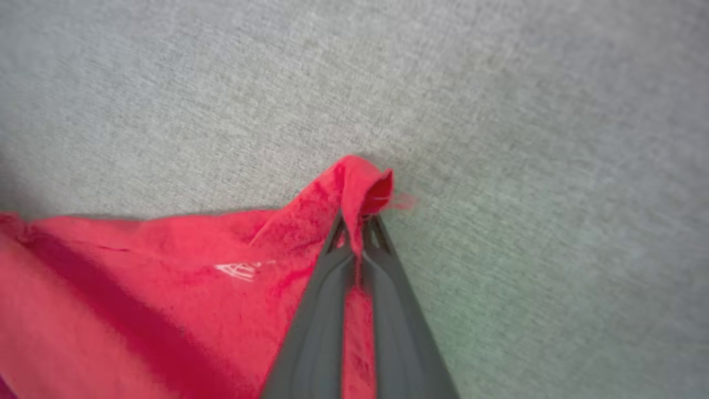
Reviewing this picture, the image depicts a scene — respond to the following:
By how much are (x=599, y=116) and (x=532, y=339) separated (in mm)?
81

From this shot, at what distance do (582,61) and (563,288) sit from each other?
77mm

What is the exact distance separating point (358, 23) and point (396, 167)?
52 mm

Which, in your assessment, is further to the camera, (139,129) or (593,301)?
(139,129)

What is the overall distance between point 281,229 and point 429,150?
0.060 metres

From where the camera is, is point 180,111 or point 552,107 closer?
point 552,107

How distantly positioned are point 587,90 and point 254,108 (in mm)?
115

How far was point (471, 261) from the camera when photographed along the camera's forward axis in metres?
0.097

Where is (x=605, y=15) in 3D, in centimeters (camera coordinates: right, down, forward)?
(8.1, -5.8, 8.2)

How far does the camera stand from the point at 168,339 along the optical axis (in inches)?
4.60

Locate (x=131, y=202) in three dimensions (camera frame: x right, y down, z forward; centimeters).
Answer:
(-9.9, 0.3, 11.9)

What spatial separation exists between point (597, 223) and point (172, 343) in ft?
0.571

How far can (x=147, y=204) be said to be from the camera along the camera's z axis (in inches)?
4.61

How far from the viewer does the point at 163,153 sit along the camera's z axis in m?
0.112

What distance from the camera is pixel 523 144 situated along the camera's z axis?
8.9cm

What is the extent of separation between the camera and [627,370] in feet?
0.305

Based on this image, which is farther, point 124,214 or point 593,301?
point 124,214

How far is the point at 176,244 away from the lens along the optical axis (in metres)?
0.110

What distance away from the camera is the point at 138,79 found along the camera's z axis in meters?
0.110

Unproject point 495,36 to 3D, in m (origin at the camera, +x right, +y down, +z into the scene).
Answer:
(0.047, -0.052, 0.087)

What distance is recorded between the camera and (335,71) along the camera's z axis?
0.317 ft
